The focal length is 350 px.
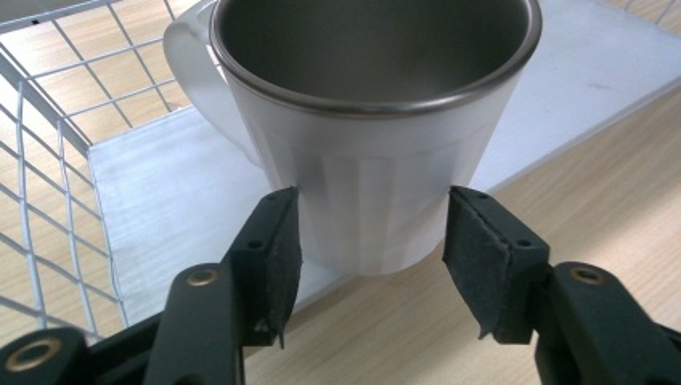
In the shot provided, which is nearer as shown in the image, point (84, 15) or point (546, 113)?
point (546, 113)

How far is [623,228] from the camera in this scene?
0.18 meters

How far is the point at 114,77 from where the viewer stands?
0.879 feet

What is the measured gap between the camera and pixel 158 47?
28.7 cm

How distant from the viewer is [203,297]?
6.1 centimetres

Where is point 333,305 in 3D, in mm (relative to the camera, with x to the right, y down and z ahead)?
(-4, 53, 164)

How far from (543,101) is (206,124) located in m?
0.21

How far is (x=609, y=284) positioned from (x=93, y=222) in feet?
0.75

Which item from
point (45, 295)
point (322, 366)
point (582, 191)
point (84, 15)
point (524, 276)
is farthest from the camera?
point (84, 15)

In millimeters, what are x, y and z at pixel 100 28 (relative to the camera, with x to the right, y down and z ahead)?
(-216, -148, 310)

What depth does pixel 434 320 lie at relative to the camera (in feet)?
0.52

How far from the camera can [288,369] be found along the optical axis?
149mm

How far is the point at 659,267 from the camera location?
16.9cm

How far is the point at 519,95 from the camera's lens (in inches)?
8.68

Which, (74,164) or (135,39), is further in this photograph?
(135,39)

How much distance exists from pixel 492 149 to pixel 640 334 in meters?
0.16

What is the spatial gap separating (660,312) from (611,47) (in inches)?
7.37

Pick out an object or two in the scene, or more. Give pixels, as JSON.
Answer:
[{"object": "white mug", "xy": [362, 161]}]
